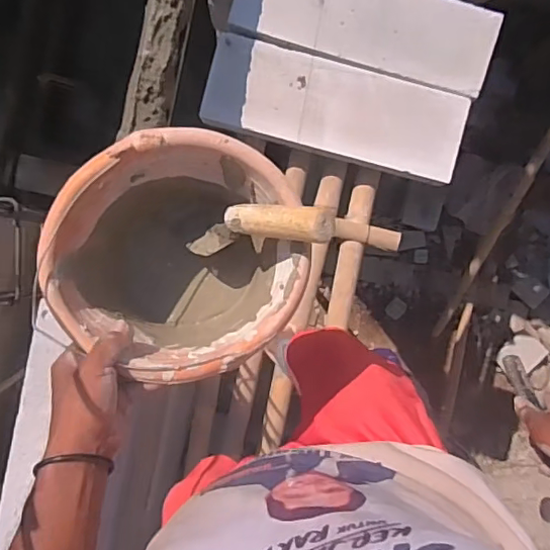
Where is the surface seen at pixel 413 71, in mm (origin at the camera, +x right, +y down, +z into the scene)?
(311, -459, 1269)

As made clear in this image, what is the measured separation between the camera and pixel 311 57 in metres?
1.255

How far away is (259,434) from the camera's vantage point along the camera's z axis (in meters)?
1.375

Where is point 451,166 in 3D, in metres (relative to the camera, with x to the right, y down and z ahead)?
(0.403, -0.248, 1.287)

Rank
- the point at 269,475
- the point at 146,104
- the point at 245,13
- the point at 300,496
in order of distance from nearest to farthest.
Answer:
the point at 300,496
the point at 269,475
the point at 146,104
the point at 245,13

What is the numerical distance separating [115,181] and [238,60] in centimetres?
78.0

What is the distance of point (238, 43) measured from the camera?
124.9 cm

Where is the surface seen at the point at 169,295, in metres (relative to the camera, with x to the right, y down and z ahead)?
(-0.134, 0.026, 0.713)

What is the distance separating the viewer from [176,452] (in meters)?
2.081

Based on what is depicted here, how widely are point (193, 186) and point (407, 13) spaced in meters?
0.828

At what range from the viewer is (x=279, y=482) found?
1.214ft

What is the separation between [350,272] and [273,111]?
417 mm

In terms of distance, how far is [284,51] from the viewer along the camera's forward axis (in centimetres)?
125.5

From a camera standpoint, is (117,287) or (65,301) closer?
(65,301)

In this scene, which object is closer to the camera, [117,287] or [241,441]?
[117,287]

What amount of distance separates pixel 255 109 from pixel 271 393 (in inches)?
26.40

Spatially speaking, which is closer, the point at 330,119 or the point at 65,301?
the point at 65,301

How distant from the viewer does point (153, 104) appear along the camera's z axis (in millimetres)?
1050

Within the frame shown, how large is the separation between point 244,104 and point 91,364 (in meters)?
0.894

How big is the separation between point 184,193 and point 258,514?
1.465ft

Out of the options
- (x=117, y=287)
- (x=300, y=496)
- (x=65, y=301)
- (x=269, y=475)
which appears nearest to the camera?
(x=300, y=496)

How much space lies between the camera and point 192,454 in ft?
4.882

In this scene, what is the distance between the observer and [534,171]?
8.409ft
